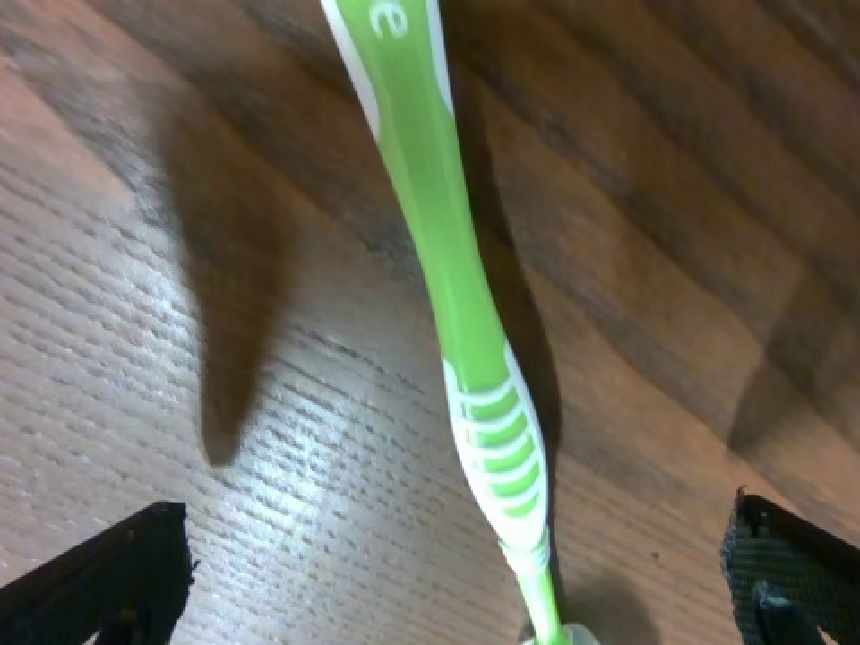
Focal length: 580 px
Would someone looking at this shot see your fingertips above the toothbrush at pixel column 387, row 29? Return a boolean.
false
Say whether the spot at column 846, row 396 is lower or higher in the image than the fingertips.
higher
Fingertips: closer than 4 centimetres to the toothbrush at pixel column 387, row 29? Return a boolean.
false
